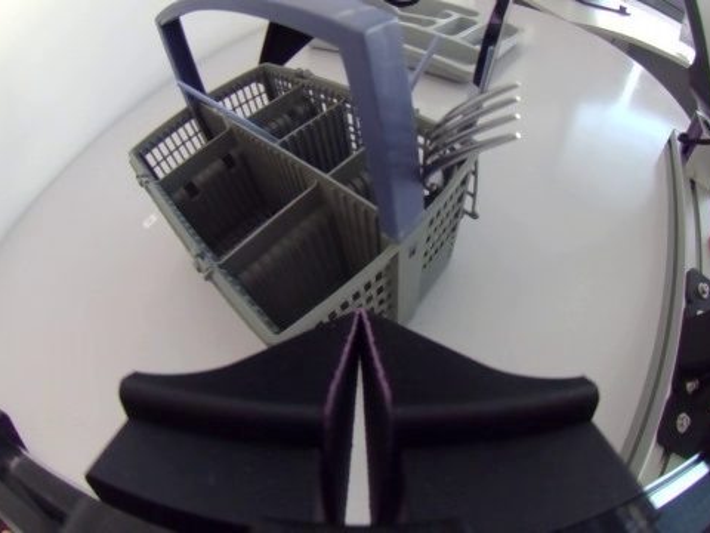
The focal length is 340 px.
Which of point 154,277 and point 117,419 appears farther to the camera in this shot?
point 154,277

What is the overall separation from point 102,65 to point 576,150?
80.7 cm

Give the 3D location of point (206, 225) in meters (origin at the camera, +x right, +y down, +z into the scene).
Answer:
(-0.128, -0.033, 0.268)

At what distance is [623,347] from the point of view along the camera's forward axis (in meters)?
0.21

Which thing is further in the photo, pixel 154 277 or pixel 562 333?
pixel 154 277

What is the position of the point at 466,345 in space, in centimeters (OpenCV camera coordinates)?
(8.1, 5.9, 23.1)

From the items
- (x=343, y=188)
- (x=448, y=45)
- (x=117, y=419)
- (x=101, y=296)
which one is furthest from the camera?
(x=448, y=45)

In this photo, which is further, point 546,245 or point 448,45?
point 448,45

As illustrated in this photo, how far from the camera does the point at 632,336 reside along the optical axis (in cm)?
20.8

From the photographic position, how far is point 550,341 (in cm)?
22.2

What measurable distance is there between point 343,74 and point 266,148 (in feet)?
1.04

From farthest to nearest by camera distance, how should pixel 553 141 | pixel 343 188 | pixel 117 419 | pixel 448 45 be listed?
pixel 448 45 → pixel 553 141 → pixel 117 419 → pixel 343 188

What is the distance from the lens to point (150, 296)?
28.4 centimetres

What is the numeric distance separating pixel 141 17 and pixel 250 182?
0.56m

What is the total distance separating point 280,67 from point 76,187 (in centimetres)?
44.0

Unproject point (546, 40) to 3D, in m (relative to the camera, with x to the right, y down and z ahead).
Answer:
(0.407, -0.469, 0.504)

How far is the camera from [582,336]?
0.22 metres

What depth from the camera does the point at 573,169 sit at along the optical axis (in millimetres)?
307

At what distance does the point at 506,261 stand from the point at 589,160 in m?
0.20

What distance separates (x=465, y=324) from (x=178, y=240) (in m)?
0.29

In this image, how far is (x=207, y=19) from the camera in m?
0.55

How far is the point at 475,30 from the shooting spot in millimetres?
445

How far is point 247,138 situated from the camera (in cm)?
23.0
